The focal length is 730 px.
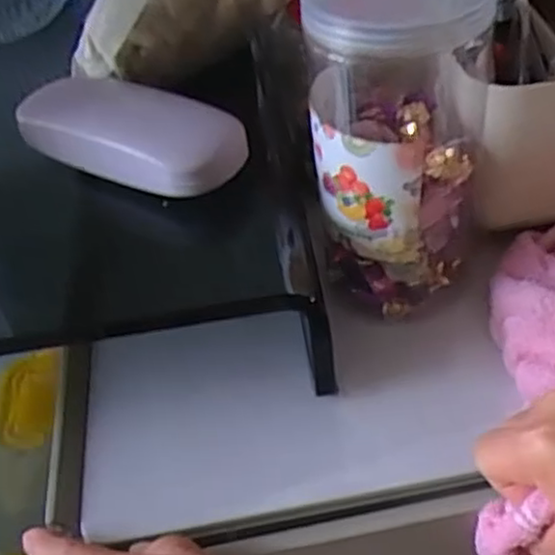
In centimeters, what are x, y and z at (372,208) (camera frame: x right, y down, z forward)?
(5.3, -3.9, 40.6)

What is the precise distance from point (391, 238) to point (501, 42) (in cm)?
12.1

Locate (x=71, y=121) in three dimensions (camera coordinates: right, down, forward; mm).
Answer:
(-121, -92, 443)

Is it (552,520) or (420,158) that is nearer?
(552,520)

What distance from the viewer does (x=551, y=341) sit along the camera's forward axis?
0.393 metres

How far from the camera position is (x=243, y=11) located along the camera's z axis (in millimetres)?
466

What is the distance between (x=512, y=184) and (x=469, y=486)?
0.633ft

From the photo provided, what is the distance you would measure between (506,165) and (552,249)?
0.062 meters

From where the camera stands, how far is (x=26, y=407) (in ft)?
1.978

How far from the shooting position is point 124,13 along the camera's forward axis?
1.496 feet

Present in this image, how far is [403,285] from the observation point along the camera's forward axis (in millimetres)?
450

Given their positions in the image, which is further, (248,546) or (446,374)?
(446,374)

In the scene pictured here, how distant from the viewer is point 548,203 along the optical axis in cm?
47.0

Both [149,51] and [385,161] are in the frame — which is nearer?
[385,161]

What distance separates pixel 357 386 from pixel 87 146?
214 millimetres

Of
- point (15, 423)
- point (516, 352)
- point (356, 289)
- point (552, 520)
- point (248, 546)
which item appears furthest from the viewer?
point (15, 423)

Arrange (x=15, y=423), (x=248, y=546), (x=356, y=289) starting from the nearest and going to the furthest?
1. (x=248, y=546)
2. (x=356, y=289)
3. (x=15, y=423)

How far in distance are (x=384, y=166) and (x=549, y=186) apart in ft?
0.460

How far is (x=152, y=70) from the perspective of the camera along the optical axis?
1.626 feet

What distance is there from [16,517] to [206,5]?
1.390 feet

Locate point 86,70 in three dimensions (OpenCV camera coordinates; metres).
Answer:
(-0.130, -0.140, 0.510)

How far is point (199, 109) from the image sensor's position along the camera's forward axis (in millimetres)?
435

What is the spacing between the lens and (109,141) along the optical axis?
425mm
